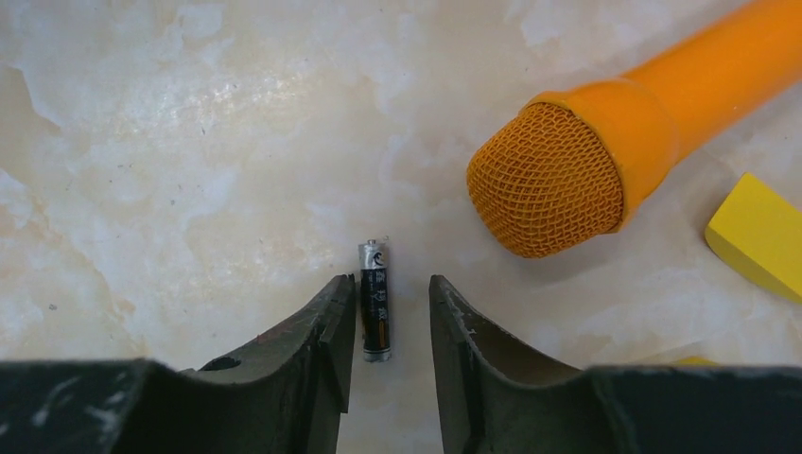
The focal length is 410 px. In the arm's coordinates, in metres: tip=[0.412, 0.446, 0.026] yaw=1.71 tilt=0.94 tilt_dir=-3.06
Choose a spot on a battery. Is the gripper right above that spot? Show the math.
Battery: at (374, 297)
Where the gripper would land: (390, 286)
Gap right in the picture ≈ -0.006 m
Gap up in the picture ≈ -0.003 m
Picture right, in the arm's axes = (cos(yaw), sin(yaw)) = (cos(1.71), sin(1.71)) = (-0.139, 0.990)
Picture up, in the arm's axes = (-sin(yaw), cos(yaw)) = (-0.990, -0.139)
Move = gap right · picture right + gap up · picture up = -0.006 · (-0.139, 0.990) + (-0.003) · (-0.990, -0.139) = (0.004, -0.006) m
Goal = tip + move = (0.412, 0.446) + (0.004, -0.006) = (0.416, 0.440) m
Distance to move = √(0.004² + (-0.006)²) = 0.007 m
Lined up (within 0.02 m)? 0.007 < 0.02, so yes
